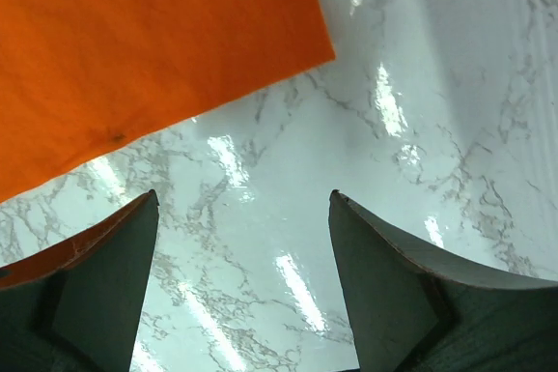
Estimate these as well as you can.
Q: How far must I translate sideways so my jaws align with the orange cloth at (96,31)? Answer in millimetres. Roughly is fine. Answer in JSON. Use signs: + is left.
A: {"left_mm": 62}
Q: how far do I still have to push forward to be even with the orange cloth
Answer in millimetres. Roughly is fine. Answer in JSON.
A: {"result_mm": 62}
